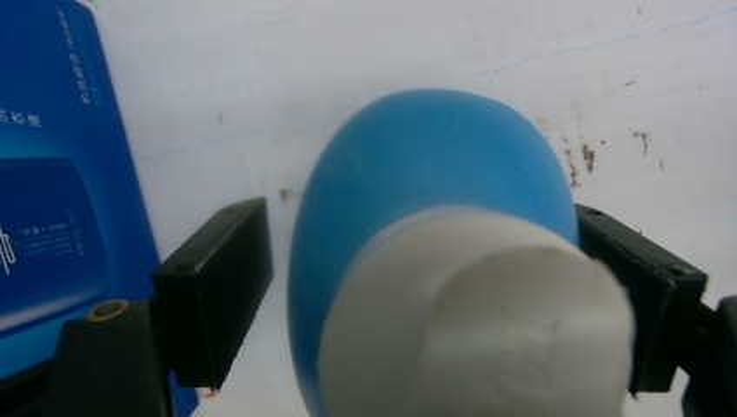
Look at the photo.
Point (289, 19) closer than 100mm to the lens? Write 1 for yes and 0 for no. 0
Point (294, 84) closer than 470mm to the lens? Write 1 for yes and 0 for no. 1
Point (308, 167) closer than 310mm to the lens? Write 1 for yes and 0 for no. 1
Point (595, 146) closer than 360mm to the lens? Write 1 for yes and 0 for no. 1
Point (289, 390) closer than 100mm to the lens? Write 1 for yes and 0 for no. 0
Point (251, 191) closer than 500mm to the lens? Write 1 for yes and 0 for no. 1
